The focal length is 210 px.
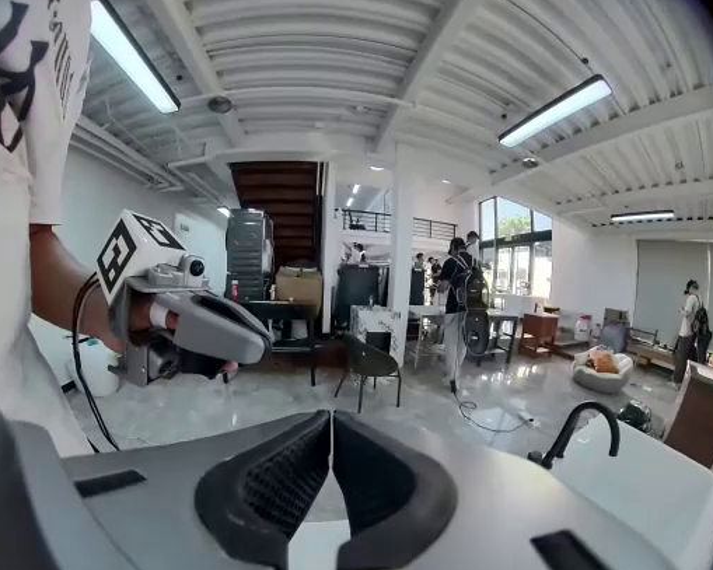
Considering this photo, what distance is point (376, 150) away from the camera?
8.144 feet

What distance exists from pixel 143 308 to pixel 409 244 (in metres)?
2.757

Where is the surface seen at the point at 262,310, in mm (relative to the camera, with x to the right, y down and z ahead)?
(-921, 240, 1941)

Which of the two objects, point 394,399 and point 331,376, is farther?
point 331,376

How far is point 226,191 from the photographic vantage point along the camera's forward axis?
11.566 feet

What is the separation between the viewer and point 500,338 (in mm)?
3442

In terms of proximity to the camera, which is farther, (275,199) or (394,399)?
(275,199)

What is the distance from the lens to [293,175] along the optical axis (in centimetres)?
299.8

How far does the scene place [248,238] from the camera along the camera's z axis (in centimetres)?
251.4

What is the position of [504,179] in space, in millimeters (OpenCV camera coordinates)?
(2241, -1599, 2761)

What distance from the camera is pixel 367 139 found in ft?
8.242

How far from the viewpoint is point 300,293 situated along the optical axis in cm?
243.6

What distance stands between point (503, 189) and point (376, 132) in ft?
7.501

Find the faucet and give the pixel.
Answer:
(563,434)

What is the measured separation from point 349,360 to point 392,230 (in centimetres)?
178.5

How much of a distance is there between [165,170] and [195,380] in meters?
2.868

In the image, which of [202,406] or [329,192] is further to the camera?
[329,192]

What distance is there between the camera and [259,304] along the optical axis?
1933mm
